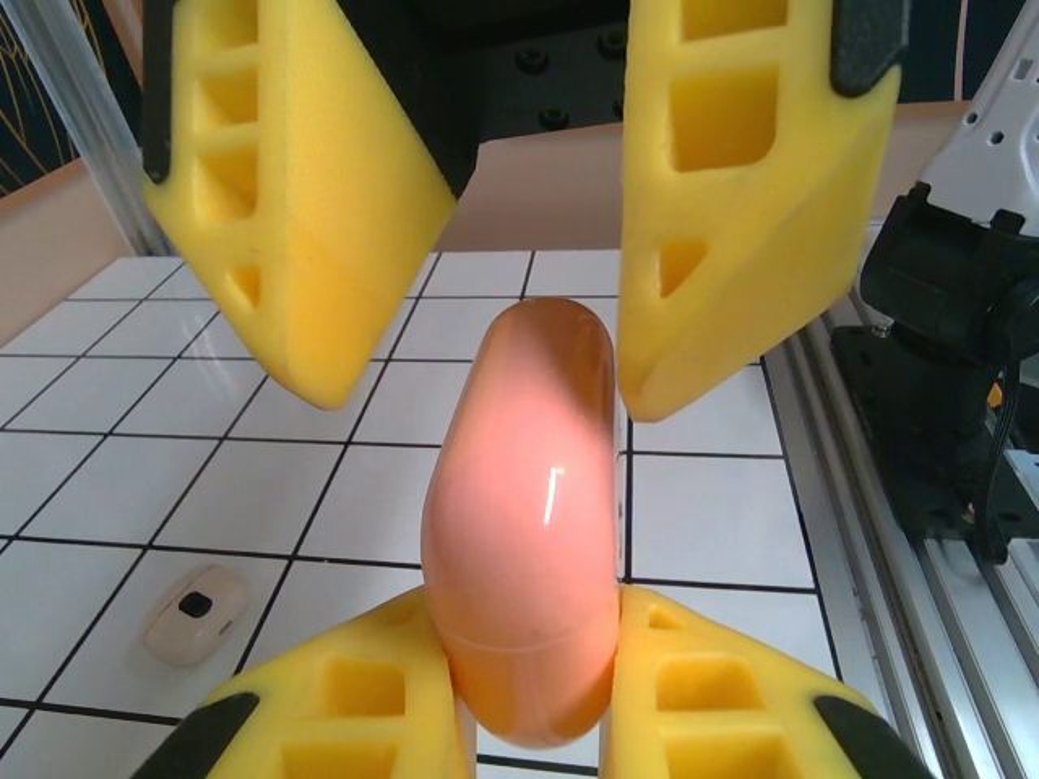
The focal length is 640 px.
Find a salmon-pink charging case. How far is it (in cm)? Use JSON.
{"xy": [521, 502], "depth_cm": 6.4}
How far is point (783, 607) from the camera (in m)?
0.332
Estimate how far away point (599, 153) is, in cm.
66.0
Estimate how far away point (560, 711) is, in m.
0.070
